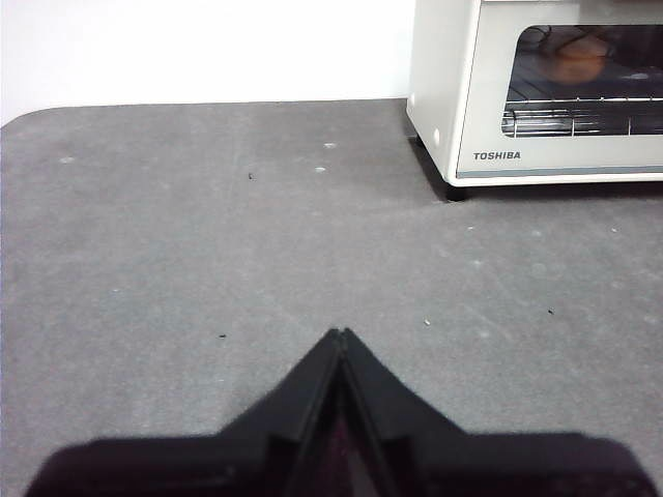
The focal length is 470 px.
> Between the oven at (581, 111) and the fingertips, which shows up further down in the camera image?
the fingertips
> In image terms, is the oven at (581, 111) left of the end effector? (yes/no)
no
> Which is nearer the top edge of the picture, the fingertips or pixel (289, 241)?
pixel (289, 241)
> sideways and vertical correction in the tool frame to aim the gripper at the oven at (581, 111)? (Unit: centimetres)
right: 20.1, up: 4.1
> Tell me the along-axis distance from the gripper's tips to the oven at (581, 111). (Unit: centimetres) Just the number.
30.6
